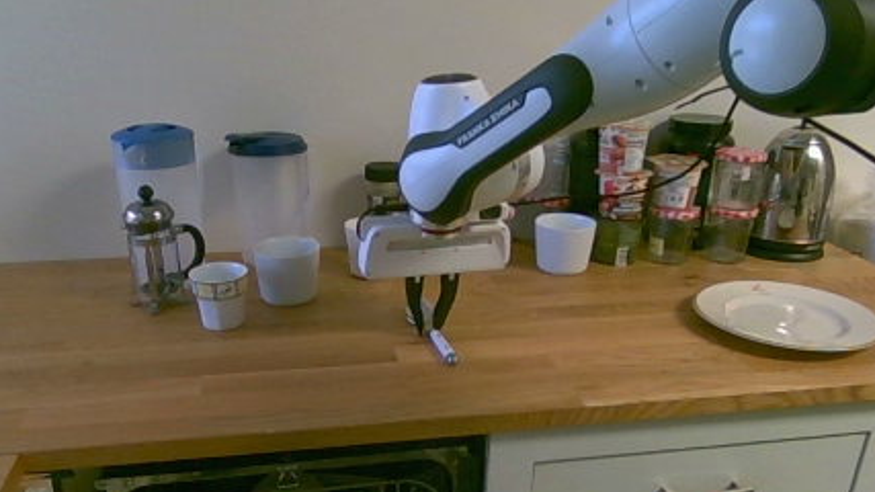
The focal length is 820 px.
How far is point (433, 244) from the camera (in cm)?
105.4
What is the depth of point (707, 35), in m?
0.669
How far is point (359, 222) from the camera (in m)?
1.028
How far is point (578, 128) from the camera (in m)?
0.767
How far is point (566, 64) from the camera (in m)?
0.733
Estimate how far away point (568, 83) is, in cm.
73.3
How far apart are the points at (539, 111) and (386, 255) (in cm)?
33.6
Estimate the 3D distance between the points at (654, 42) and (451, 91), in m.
0.283
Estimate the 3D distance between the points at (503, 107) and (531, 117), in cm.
3.2
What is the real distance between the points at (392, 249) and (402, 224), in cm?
3.5
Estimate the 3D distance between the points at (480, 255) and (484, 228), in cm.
4.3
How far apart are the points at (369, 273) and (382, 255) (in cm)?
2.9
